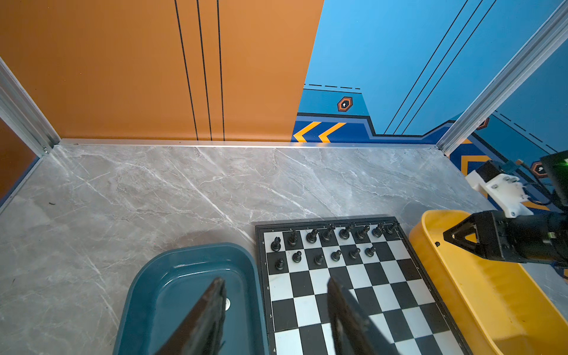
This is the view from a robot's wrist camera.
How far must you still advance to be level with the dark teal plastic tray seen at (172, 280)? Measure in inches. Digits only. 6.0
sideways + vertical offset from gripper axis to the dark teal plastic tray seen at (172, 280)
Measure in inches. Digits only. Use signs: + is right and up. [-6.4, -7.6]
